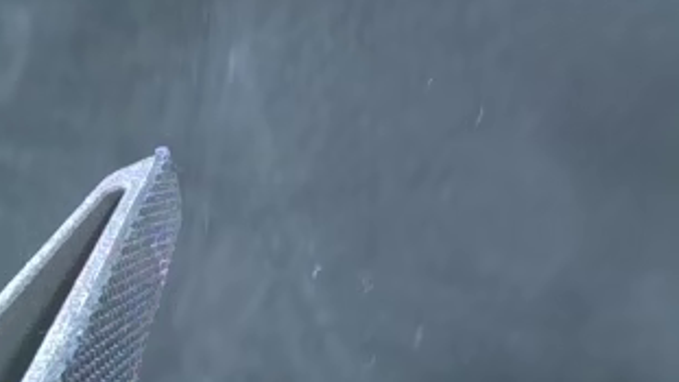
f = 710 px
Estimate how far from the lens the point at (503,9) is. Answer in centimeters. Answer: ~29.8 cm.
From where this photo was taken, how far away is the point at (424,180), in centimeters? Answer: ~29.0 cm.
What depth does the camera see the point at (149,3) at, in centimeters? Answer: ~31.3 cm.
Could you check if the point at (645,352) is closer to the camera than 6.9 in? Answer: No.
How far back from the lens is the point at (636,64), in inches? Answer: ~11.4 in.
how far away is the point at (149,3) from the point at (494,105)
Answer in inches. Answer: ~6.1 in.
